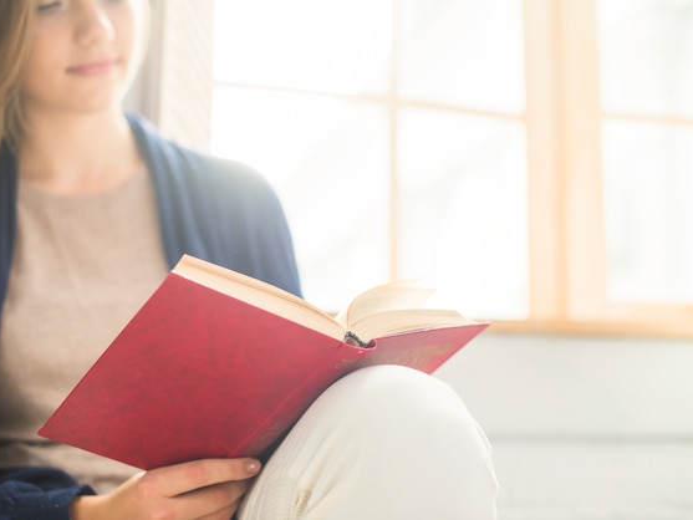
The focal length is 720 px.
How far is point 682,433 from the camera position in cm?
140

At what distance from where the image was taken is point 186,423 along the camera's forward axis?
23.5 inches

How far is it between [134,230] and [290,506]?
54cm

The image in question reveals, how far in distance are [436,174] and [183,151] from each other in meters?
1.51

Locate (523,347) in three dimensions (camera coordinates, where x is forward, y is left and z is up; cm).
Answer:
(135, -33, -17)

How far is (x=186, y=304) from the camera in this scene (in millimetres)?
518

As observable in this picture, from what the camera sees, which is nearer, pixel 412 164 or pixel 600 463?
pixel 600 463

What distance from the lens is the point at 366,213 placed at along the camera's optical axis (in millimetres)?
1928

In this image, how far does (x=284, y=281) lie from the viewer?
3.25 ft

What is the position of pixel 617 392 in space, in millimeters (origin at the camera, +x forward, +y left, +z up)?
(1377, -525, -257)

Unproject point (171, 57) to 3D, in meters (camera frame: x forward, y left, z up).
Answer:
(1.37, 0.33, 0.39)

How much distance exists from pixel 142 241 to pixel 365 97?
932mm

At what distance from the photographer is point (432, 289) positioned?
29.8 inches

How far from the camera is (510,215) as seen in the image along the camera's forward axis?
6.45 ft

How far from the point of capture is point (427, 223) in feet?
7.89

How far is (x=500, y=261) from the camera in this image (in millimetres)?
1965

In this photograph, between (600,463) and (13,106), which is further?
(600,463)

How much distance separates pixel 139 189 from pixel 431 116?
108cm

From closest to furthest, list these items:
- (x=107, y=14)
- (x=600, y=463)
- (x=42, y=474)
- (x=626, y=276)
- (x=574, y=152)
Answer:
(x=42, y=474) → (x=107, y=14) → (x=600, y=463) → (x=574, y=152) → (x=626, y=276)

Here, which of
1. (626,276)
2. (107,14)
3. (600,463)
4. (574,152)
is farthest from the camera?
(626,276)

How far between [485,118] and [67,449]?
1.41 metres

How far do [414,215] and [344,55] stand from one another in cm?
71

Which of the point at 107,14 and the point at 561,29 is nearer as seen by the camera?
the point at 107,14
